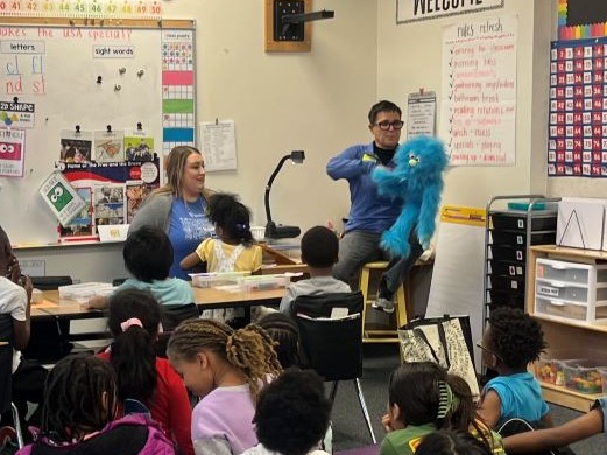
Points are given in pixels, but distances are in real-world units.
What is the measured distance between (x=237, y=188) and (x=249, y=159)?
21 centimetres

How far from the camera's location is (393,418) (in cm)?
315

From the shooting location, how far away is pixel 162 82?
283 inches

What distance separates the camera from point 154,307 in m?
4.32

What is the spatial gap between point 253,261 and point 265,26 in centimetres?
217

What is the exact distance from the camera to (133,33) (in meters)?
7.09

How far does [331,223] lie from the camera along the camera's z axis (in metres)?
7.79

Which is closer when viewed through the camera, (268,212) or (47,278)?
(47,278)

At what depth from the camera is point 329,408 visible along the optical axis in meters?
3.02

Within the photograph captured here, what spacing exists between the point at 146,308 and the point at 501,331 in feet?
4.27

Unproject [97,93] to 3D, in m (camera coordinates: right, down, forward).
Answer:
(-1.21, -0.78, 7.01)

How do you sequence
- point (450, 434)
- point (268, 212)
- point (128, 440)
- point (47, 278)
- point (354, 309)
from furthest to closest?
point (268, 212)
point (47, 278)
point (354, 309)
point (128, 440)
point (450, 434)

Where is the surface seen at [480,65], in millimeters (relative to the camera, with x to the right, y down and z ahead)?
(1025, -932, 6797)

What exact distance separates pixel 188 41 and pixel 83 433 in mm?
4403

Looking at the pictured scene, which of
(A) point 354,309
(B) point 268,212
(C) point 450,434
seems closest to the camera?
(C) point 450,434

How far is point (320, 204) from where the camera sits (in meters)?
7.76

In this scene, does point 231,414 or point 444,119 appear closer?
point 231,414

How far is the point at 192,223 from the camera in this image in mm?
6233

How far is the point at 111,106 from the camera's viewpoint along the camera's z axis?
7.04m

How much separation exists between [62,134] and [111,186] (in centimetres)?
41

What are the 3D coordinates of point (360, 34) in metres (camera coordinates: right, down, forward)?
(0.38, -1.27, 7.82)

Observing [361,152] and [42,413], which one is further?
[361,152]

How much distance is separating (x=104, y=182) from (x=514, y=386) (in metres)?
3.82
